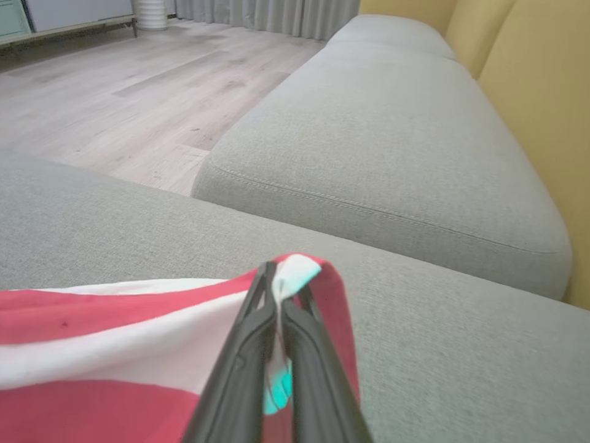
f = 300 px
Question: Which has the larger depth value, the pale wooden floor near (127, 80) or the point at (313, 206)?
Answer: the pale wooden floor near (127, 80)

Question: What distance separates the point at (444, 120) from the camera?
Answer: ~0.605 meters

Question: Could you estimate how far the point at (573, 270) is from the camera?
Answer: ~0.423 meters

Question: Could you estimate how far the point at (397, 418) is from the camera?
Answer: ~0.161 meters

